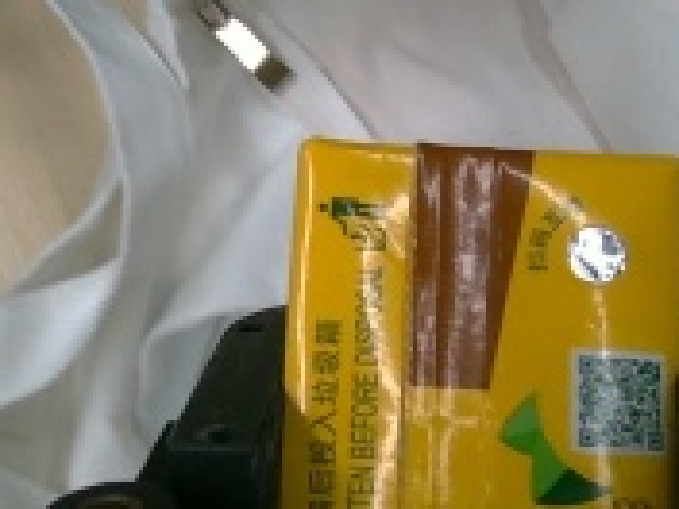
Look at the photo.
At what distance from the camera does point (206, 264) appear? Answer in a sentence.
Point (206, 264) lies at roughly 21.5 cm from the camera.
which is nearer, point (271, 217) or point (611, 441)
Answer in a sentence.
Depth-wise, of point (271, 217) and point (611, 441), the nearer is point (611, 441).
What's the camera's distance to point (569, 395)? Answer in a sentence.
The camera is separated from point (569, 395) by 7.0 cm.
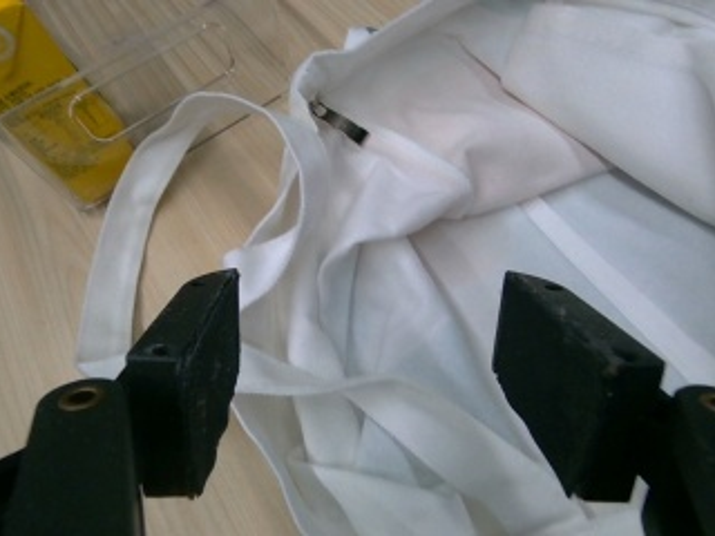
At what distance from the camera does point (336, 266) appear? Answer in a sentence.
Point (336, 266) lies at roughly 20.9 cm from the camera.
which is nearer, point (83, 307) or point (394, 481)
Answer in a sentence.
Depth-wise, of point (83, 307) and point (394, 481), the nearer is point (394, 481).
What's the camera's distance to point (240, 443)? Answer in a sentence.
The camera is separated from point (240, 443) by 21.0 cm.
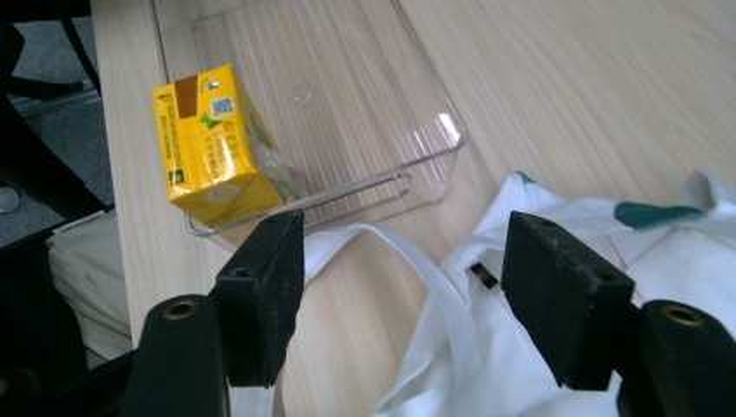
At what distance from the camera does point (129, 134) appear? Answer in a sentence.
Point (129, 134) lies at roughly 31.2 cm from the camera.
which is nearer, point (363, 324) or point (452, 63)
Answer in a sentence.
Depth-wise, of point (363, 324) and point (452, 63), the nearer is point (363, 324).
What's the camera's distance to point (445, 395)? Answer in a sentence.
The camera is separated from point (445, 395) by 18.3 cm.
